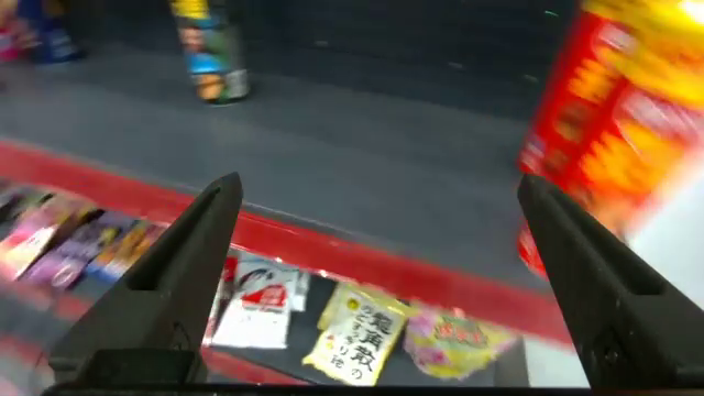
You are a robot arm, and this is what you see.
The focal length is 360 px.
distance from the spot at (264, 227) to the spot seen at (627, 121)? [centimetres] Number only. Answer: 28.0
Along the viewing direction, how far away is the spot at (185, 274)? [centimetres] Number only. Answer: 8.4
How far back from the lens is the spot seen at (627, 121)? [centimetres] Number only. Answer: 22.6
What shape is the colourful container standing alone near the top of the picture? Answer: An upright cylinder
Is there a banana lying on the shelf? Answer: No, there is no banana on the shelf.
is the spot at (81, 277) closer than 41 cm to the camera Answer: no
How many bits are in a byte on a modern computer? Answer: Eight bits
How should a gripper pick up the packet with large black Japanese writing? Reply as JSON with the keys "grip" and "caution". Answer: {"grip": "pinch gently by an edge", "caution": "avoid crushing or tearing the packet"}
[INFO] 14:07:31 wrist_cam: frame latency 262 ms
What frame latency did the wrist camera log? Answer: 262 ms
